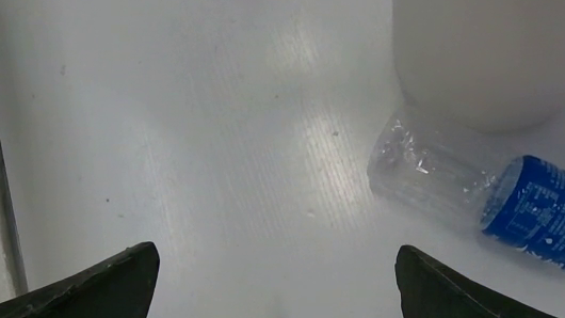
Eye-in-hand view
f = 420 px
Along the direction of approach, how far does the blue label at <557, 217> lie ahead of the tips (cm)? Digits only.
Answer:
8.3
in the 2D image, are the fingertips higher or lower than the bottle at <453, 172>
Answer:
lower
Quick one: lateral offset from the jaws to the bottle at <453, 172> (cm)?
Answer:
right 13.7
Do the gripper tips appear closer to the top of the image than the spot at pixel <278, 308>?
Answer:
yes
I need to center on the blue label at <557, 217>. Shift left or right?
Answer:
right
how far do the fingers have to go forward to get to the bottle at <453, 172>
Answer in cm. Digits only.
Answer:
15.6
